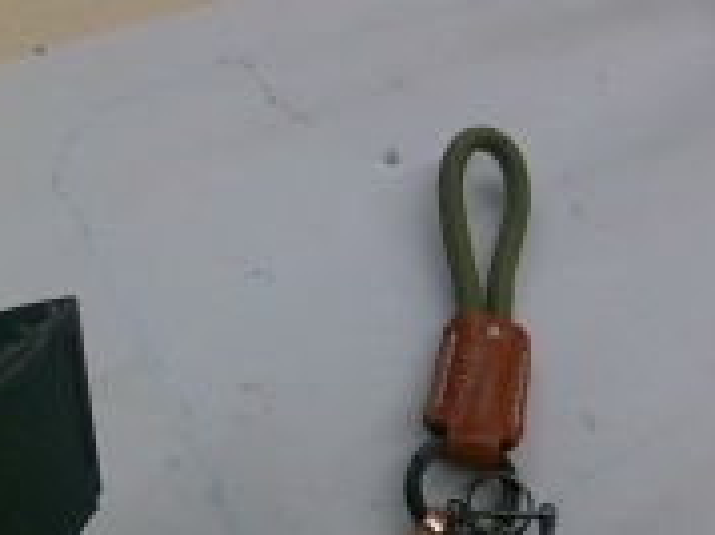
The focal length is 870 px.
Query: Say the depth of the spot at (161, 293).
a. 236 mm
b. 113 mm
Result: a
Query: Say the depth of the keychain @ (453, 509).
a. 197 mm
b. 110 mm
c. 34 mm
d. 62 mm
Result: a
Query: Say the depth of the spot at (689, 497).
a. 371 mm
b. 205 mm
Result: b
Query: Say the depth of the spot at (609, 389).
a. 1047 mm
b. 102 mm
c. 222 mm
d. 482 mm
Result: c
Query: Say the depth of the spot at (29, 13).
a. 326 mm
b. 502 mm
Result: a
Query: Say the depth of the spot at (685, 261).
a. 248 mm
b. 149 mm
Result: a
